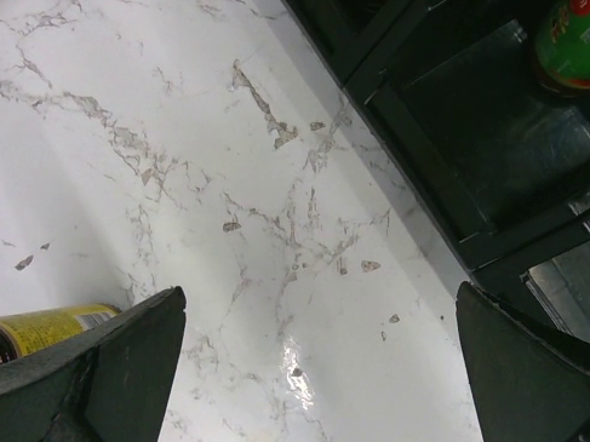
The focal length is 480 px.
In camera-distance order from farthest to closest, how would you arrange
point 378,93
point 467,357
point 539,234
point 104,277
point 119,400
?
point 104,277 > point 378,93 > point 539,234 > point 467,357 > point 119,400

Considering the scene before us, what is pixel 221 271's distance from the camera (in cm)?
28.3

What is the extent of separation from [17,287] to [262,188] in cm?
16.0

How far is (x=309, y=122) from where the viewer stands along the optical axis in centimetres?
29.1

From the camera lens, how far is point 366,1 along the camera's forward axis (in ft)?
0.909

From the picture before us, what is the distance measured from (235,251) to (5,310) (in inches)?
5.66

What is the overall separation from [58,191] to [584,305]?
0.320 meters

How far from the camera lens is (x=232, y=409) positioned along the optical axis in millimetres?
272

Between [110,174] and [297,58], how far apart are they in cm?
13.5

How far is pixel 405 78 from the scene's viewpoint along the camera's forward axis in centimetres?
27.2

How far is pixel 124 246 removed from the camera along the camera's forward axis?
0.291m

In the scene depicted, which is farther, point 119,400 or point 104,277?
point 104,277

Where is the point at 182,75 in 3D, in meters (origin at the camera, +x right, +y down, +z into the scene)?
(-0.070, -0.090, 0.303)

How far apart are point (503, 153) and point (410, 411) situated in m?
0.160

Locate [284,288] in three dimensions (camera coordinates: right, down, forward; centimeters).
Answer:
(-0.6, 4.0, 27.8)

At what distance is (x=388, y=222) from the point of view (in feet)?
0.912

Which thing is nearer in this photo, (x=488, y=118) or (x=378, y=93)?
(x=378, y=93)

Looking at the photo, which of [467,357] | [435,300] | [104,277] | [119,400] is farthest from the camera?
[104,277]

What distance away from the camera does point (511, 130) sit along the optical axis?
27.7 cm

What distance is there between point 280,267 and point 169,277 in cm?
6.7

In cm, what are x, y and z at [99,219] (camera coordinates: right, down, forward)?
(-11.8, -0.1, 29.5)

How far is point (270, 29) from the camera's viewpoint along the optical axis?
30.2 centimetres

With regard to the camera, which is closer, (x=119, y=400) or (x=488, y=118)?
(x=119, y=400)
